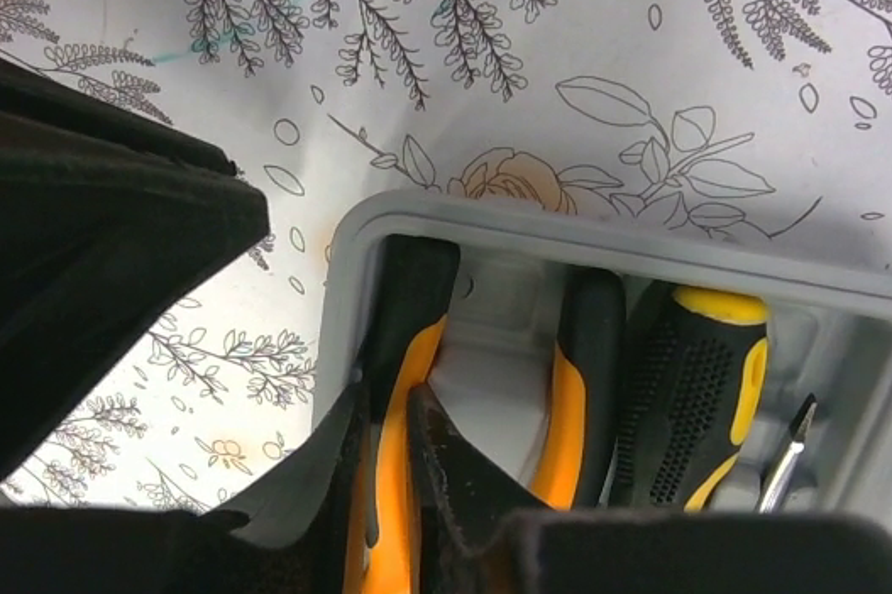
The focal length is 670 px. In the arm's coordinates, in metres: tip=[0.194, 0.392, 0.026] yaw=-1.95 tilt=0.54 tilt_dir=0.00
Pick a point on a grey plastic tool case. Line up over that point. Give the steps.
Grey plastic tool case: pixel (847, 327)
Where the gripper would land: (409, 355)
Error right in the picture ≈ 0.098 m
Error up in the picture ≈ 0.016 m
Picture right, in the arm's axes = (cos(yaw), sin(yaw)) = (cos(-1.95), sin(-1.95)) = (-0.370, -0.929)
Picture up, in the arm's axes = (-sin(yaw), cos(yaw)) = (0.929, -0.370)
Move = error right × picture right + error up × picture up = 0.098 × (-0.370, -0.929) + 0.016 × (0.929, -0.370) = (-0.021, -0.097) m
Goal = tip + move = (0.194, 0.392) + (-0.021, -0.097) = (0.173, 0.295) m
Length of the move = √((-0.021)² + (-0.097)²) = 0.099 m
Lined up before the move (within 0.02 m)? 0.099 ≥ 0.02, so no
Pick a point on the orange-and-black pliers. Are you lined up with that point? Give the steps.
Orange-and-black pliers: pixel (417, 271)
Where the gripper would land: (409, 355)
Error right in the picture ≈ 0.007 m
Error up in the picture ≈ 0.030 m
Picture right, in the arm's axes = (cos(yaw), sin(yaw)) = (cos(-1.95), sin(-1.95)) = (-0.370, -0.929)
Picture up, in the arm's axes = (-sin(yaw), cos(yaw)) = (0.929, -0.370)
Move = error right × picture right + error up × picture up = 0.007 × (-0.370, -0.929) + 0.030 × (0.929, -0.370) = (0.025, -0.018) m
Goal = tip + move = (0.194, 0.392) + (0.025, -0.018) = (0.219, 0.374) m
Length of the move = √(0.025² + (-0.018)²) = 0.031 m
Lined up (within 0.02 m)? 0.031 ≥ 0.02, so no
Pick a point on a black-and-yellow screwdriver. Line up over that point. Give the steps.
Black-and-yellow screwdriver: pixel (696, 369)
Where the gripper would land: (409, 355)
Error right in the picture ≈ 0.062 m
Error up in the picture ≈ 0.014 m (measured in the arm's xy plane; from this camera angle, the point appears below the landing spot)
Picture right, in the arm's axes = (cos(yaw), sin(yaw)) = (cos(-1.95), sin(-1.95)) = (-0.370, -0.929)
Picture up, in the arm's axes = (-sin(yaw), cos(yaw)) = (0.929, -0.370)
Move = error right × picture right + error up × picture up = 0.062 × (-0.370, -0.929) + 0.014 × (0.929, -0.370) = (-0.010, -0.063) m
Goal = tip + move = (0.194, 0.392) + (-0.010, -0.063) = (0.184, 0.329) m
Length of the move = √((-0.010)² + (-0.063)²) = 0.064 m
Lined up before the move (within 0.02 m)? 0.064 ≥ 0.02, so no
